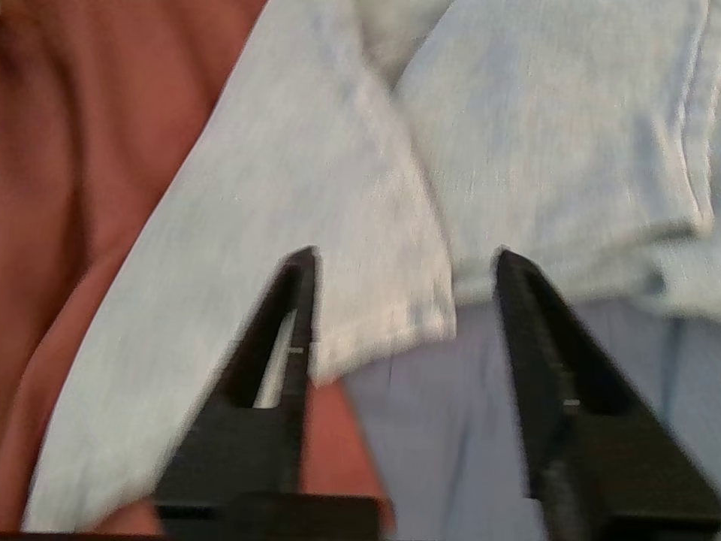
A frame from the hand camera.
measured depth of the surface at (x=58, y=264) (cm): 28
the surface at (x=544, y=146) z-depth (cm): 28
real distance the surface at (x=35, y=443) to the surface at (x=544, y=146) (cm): 33
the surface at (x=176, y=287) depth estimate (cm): 25
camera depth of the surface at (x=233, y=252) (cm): 26
